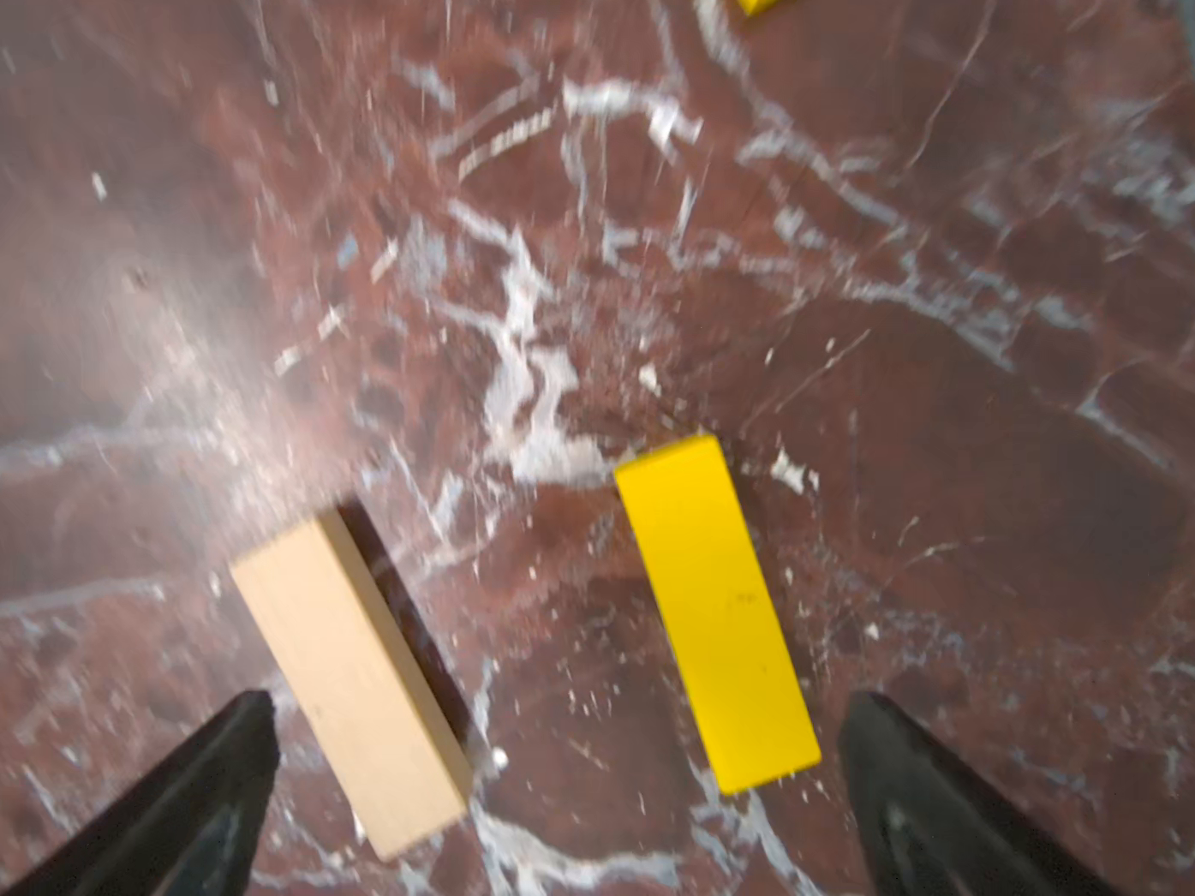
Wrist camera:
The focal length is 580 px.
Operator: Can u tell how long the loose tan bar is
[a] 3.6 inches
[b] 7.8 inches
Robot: a
